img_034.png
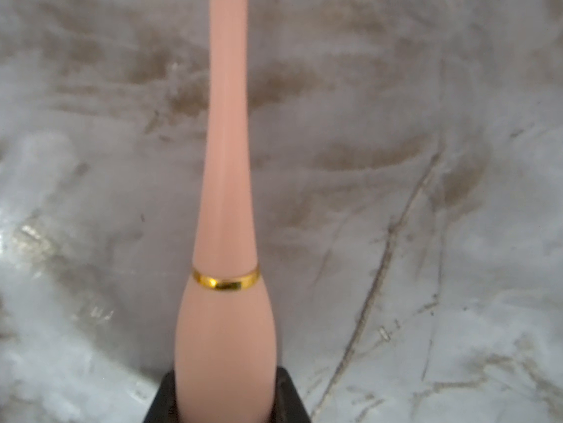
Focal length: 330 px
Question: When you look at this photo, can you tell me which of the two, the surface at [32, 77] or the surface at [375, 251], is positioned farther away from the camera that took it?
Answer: the surface at [375, 251]

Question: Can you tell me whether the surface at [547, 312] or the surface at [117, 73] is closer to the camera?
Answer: the surface at [117, 73]

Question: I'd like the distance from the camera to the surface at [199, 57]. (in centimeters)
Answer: 6.4 cm

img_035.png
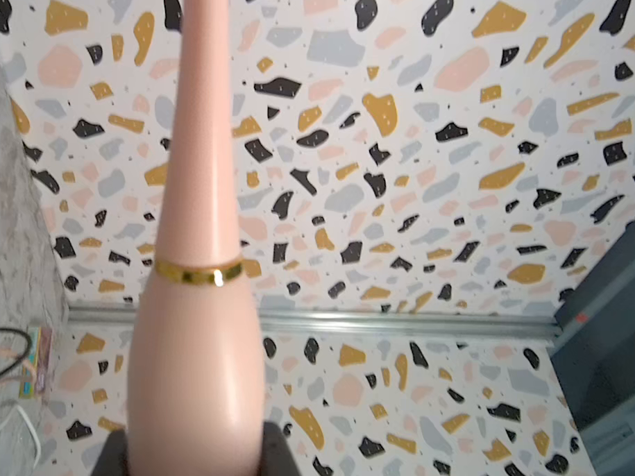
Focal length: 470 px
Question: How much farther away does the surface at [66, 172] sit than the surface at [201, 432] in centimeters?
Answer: 55.2 cm

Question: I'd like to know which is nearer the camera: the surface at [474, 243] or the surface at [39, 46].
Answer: the surface at [39, 46]

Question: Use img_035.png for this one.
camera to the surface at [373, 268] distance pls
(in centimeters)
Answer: 91.5 cm

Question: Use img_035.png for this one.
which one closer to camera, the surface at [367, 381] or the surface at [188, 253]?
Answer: the surface at [188, 253]

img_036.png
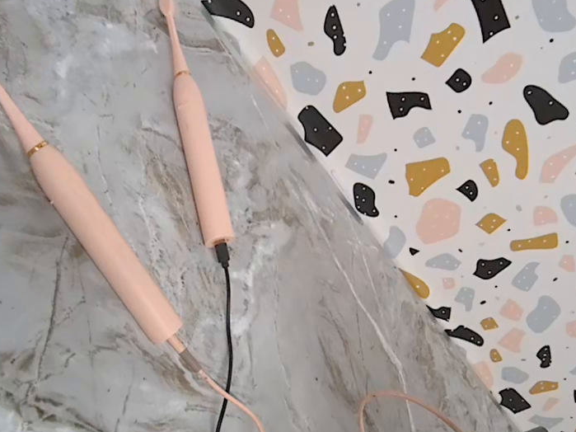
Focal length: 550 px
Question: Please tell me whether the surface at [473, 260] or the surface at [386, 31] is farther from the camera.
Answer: the surface at [473, 260]

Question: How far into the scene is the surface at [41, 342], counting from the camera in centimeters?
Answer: 30.1 cm

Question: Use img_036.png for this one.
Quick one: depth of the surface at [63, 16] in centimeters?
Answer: 41.5 cm

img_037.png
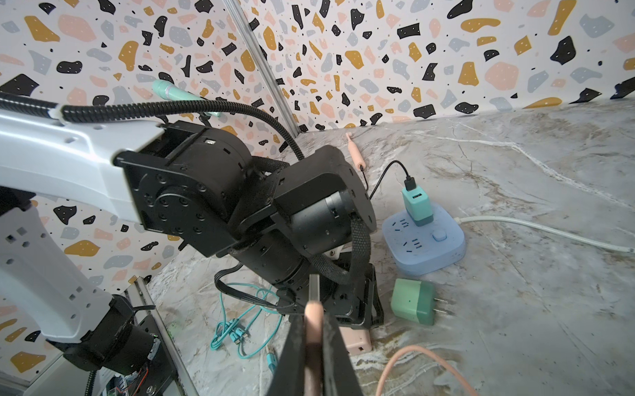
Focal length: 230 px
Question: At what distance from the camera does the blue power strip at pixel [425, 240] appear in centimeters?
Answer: 32.4 cm

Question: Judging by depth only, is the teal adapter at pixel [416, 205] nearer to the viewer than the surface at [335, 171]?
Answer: no

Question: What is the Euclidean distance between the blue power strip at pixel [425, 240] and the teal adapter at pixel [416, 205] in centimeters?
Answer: 4.8 cm

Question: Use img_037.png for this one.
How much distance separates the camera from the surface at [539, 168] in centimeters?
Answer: 36.7 cm

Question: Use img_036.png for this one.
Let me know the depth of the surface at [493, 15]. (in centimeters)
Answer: 55.3 cm

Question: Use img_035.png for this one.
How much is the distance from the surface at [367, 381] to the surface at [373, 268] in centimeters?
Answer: 20.6 cm

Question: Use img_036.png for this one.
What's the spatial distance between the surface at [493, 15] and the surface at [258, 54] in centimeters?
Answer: 22.4 cm

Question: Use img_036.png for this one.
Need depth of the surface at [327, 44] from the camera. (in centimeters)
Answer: 59.7 cm

